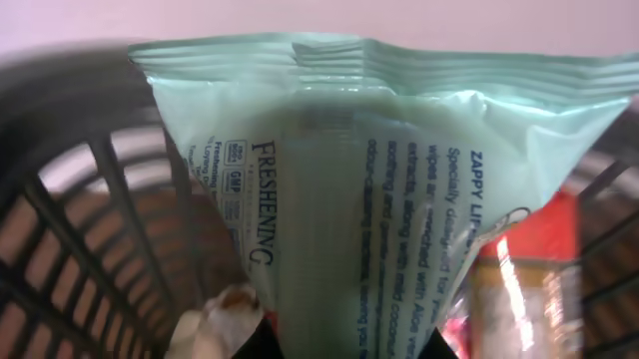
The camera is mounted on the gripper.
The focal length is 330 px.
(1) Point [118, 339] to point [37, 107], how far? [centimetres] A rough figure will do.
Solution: Approximately 16 centimetres.
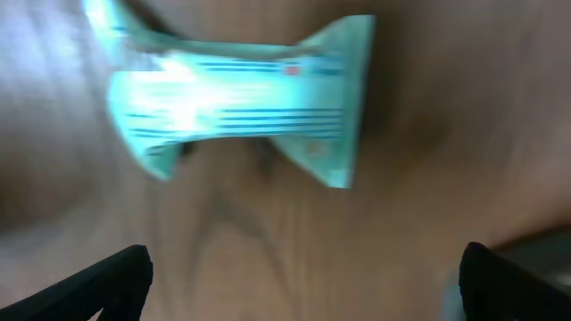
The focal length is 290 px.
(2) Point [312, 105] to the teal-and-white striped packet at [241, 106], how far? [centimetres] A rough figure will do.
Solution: Approximately 3 centimetres.
